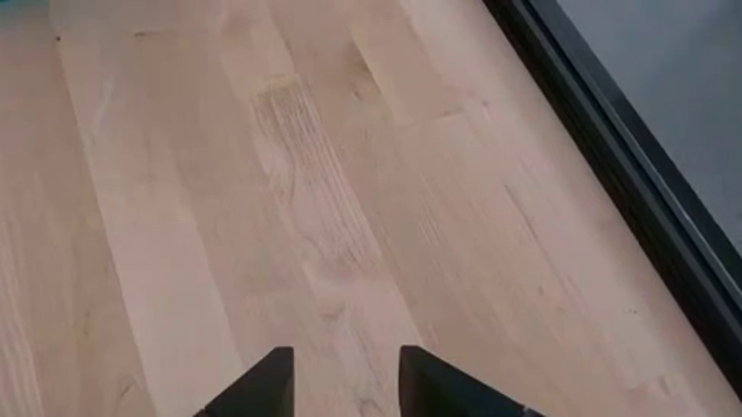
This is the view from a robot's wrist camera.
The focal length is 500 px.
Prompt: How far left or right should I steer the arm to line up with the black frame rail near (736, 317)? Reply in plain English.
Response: The side-to-side move that centers the gripper on the black frame rail is 9.1 in to the right.

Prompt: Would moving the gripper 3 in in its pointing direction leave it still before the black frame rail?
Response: Yes.

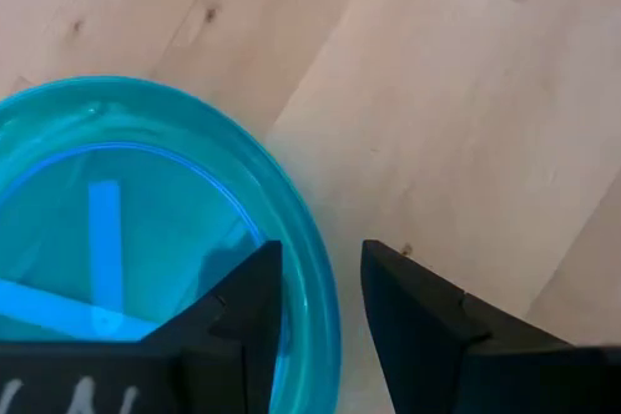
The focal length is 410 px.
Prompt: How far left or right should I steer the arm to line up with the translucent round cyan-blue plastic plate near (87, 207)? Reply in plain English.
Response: The side-to-side move that centers the gripper on the translucent round cyan-blue plastic plate is 3.0 in to the left.

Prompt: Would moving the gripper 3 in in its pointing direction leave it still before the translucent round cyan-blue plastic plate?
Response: No.

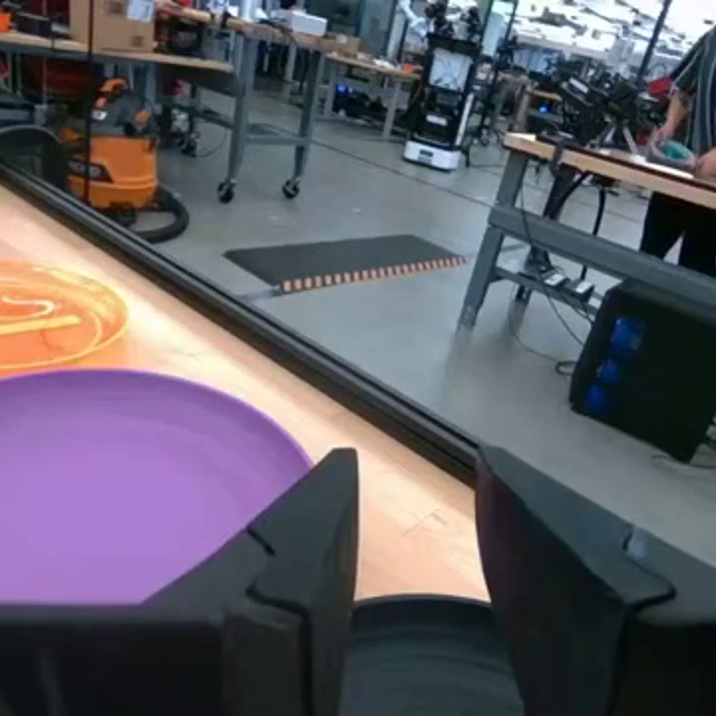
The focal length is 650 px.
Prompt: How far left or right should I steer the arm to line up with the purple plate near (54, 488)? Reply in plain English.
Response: The side-to-side move that centers the gripper on the purple plate is 5.8 in to the left.

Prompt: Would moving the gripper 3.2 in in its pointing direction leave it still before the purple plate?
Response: Yes.

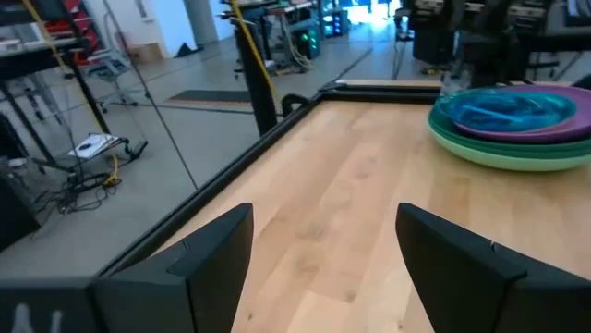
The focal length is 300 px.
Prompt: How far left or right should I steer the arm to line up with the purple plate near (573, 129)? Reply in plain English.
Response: The side-to-side move that centers the gripper on the purple plate is 13.2 in to the right.

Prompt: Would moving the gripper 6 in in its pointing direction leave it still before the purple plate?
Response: Yes.

